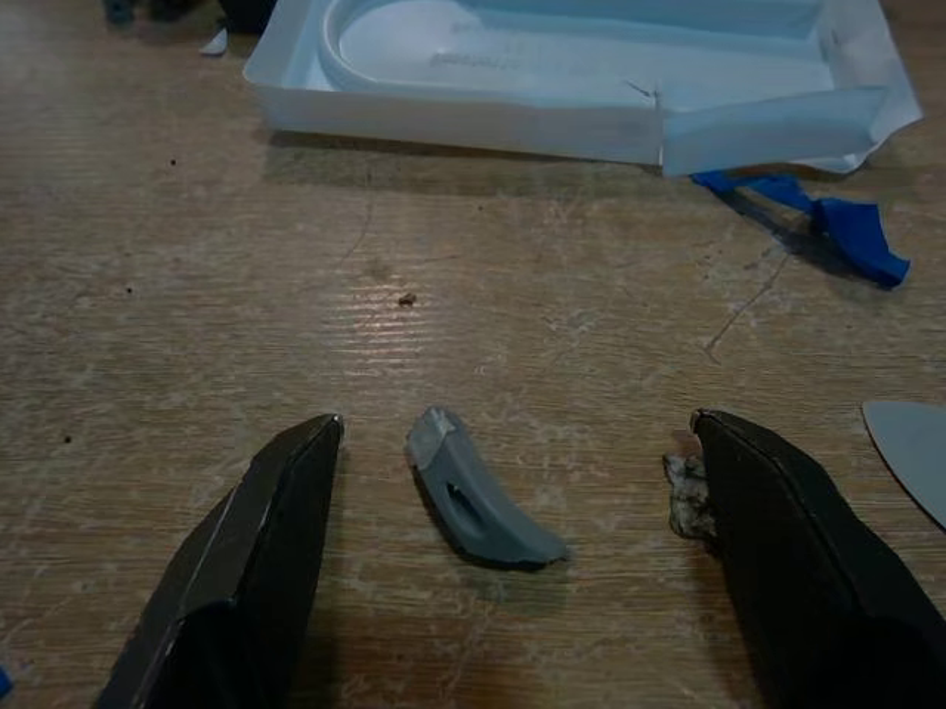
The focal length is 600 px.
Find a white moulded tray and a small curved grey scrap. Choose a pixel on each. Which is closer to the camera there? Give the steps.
White moulded tray: at (591, 87), depth ≈ 16.5 cm
Small curved grey scrap: at (476, 501), depth ≈ 9.5 cm
Comparison: 9.5 < 16.5
Closer to the camera: small curved grey scrap
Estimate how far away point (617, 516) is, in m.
0.102
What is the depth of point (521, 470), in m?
0.108
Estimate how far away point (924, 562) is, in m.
0.099
